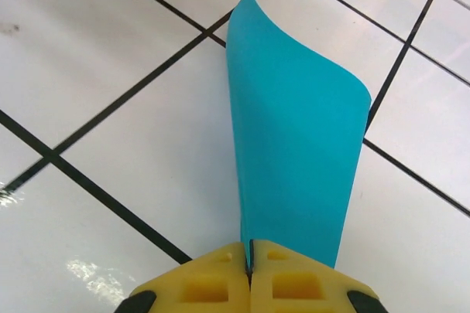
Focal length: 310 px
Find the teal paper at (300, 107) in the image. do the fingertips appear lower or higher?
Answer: Lower
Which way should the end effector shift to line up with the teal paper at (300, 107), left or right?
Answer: Right
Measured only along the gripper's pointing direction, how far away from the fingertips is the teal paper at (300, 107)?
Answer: Approximately 7.9 cm
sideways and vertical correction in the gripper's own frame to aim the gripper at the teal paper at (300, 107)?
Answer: Right by 2.6 cm; up by 2.2 cm
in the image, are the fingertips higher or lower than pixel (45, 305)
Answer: Higher
